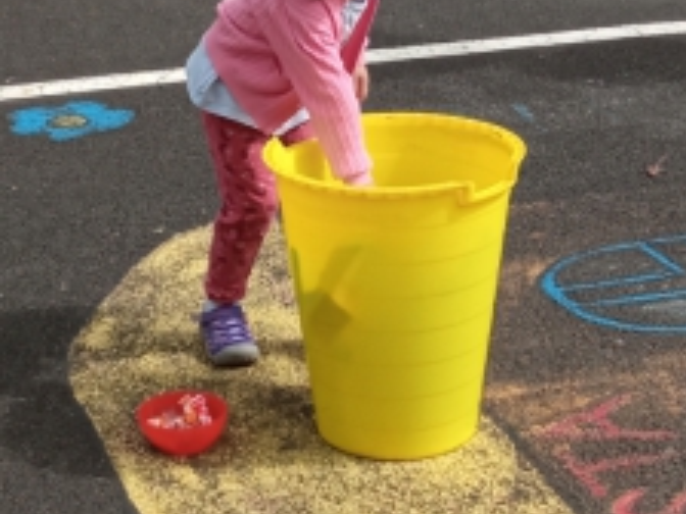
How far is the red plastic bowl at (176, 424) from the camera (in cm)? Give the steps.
Edge pixels: (135, 420), (228, 420)
Physical size: about 16.5 cm
Size in the image = 228 - 135 = 93 px
Focal length: about 1910 px
Distance = focal length * physical size / size in the image = 1910 * 16.5 / 93 = 338.9 cm
